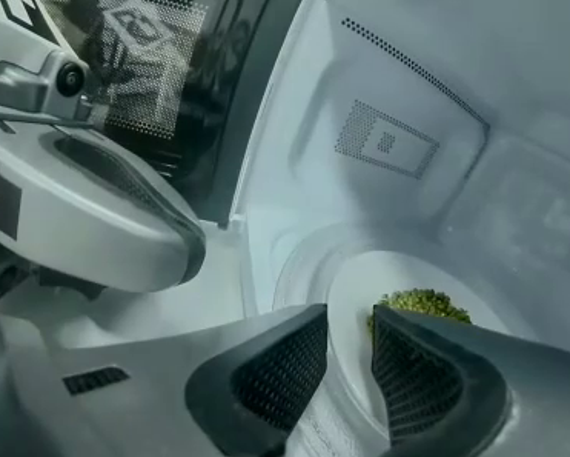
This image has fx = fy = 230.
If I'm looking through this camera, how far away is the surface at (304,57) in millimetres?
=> 139
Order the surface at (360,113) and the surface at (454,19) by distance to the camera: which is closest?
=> surface at (454,19)
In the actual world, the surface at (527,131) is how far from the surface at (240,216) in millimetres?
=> 319
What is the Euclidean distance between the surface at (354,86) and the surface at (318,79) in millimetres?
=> 40
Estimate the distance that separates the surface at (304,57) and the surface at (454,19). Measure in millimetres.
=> 102
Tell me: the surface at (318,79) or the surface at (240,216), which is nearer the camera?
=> surface at (318,79)
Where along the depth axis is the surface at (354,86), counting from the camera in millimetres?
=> 169
